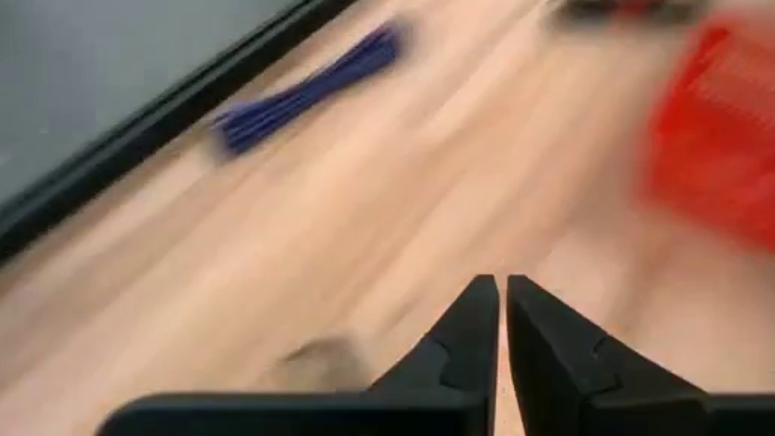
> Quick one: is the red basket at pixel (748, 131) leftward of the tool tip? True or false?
false
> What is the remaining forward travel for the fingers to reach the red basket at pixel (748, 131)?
9.1 in
